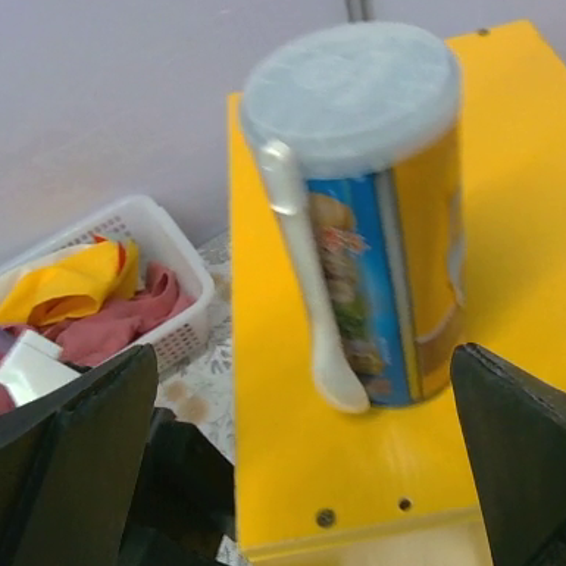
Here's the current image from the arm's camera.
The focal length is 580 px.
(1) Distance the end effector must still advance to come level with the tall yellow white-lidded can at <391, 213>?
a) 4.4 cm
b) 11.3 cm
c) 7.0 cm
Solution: a
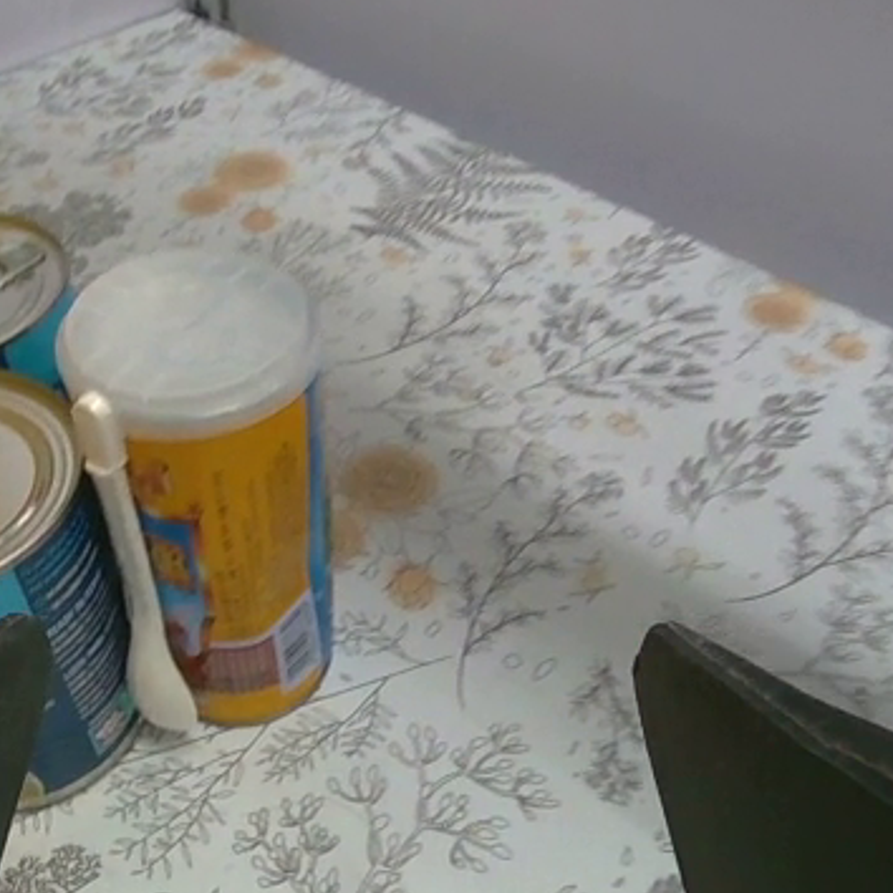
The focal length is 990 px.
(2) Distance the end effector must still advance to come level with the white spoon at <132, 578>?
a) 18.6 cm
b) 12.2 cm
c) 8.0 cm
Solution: c
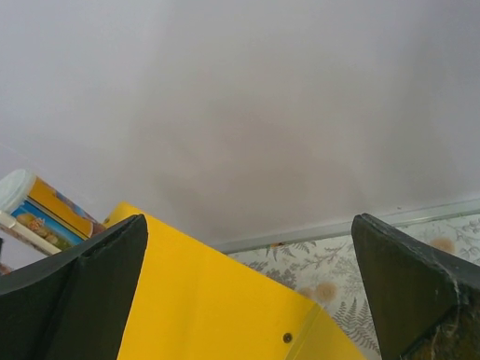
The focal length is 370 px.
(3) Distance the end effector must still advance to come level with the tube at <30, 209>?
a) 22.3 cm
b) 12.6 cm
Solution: b
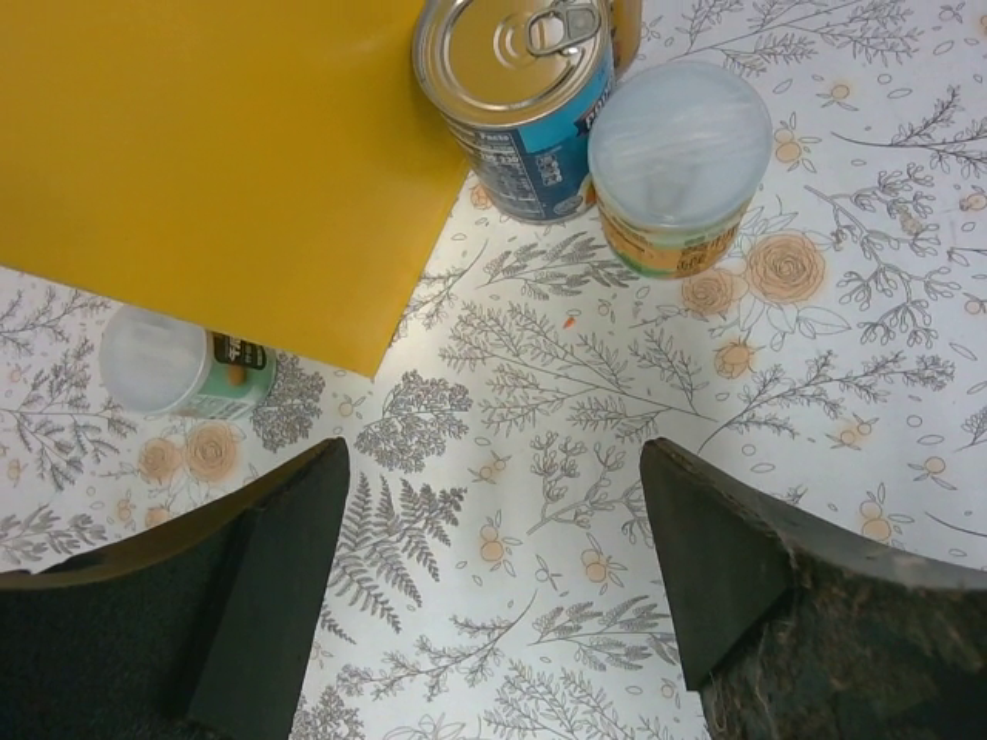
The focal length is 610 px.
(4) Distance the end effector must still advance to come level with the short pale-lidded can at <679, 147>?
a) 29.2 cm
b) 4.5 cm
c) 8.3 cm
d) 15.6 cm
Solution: d
